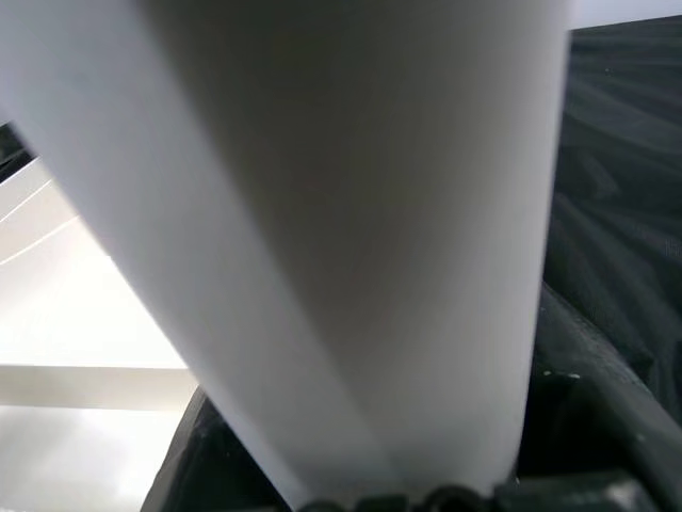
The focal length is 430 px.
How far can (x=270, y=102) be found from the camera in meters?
0.044

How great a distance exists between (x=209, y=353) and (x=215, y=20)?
4.5cm

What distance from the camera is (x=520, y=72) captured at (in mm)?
49

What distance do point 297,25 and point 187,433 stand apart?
59 mm

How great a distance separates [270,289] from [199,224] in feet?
0.038

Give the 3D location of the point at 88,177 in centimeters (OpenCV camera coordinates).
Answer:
(-3.1, -0.9, 5.3)

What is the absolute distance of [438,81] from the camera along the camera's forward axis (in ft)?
0.153

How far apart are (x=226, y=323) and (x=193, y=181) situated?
0.82 inches

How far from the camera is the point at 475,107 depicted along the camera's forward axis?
0.049 metres

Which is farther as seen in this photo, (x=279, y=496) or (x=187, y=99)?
(x=279, y=496)

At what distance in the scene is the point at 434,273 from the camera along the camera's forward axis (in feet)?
0.181

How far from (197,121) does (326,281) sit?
0.023m

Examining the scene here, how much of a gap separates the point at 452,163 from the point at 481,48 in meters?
0.012

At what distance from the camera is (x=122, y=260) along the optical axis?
61mm

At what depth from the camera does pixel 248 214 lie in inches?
1.93

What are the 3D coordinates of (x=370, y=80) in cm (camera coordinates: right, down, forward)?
(0.3, -1.8, 4.4)

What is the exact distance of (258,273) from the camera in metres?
0.053

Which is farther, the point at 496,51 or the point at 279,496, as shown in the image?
the point at 279,496

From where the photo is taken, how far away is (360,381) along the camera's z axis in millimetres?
62

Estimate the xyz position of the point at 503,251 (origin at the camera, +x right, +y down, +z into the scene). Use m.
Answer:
(0.022, 0.000, 0.057)

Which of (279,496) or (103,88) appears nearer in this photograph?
(103,88)
